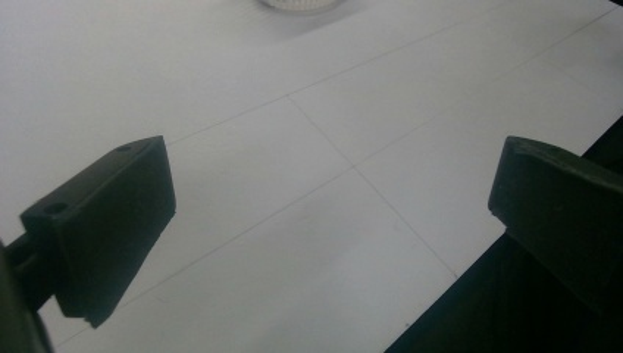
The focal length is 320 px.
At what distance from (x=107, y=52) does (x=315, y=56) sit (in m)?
0.19

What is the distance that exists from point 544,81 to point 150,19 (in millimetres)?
430

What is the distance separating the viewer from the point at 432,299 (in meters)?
0.20

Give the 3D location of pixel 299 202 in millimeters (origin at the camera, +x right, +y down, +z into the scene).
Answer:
(-9, 18, 231)

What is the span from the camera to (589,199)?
6.4 cm

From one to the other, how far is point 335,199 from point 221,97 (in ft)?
0.44

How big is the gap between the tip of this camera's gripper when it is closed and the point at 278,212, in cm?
12.3

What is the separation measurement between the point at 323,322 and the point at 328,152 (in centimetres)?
12.8

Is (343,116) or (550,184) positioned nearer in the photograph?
(550,184)

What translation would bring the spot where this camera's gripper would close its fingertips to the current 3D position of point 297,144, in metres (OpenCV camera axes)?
(-0.016, -0.021, 0.152)

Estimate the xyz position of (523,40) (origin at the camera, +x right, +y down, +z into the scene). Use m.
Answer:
(0.267, -0.172, 0.399)

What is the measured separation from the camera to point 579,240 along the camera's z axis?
6.6 centimetres

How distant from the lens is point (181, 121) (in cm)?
25.7

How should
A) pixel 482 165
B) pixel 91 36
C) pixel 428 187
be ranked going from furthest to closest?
pixel 91 36, pixel 482 165, pixel 428 187

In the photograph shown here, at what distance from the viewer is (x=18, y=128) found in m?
0.23

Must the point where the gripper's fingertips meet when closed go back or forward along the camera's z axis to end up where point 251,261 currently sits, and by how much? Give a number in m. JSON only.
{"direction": "forward", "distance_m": 0.095}

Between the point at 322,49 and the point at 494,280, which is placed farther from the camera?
the point at 322,49

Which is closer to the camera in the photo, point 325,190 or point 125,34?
point 325,190

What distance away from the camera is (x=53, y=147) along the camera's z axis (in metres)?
0.23

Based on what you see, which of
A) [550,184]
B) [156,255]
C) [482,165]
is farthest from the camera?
[482,165]

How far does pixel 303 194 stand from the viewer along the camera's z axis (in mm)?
234

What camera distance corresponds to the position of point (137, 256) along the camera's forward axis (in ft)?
0.24

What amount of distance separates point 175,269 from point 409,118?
22.8 centimetres

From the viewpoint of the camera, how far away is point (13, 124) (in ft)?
0.77

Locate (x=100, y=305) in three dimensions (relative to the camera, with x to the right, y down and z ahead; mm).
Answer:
(-42, 26, 64)

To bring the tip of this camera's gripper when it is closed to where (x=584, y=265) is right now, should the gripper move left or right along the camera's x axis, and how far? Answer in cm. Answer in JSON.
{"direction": "right", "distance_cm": 5.2}

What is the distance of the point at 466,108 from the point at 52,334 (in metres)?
0.36
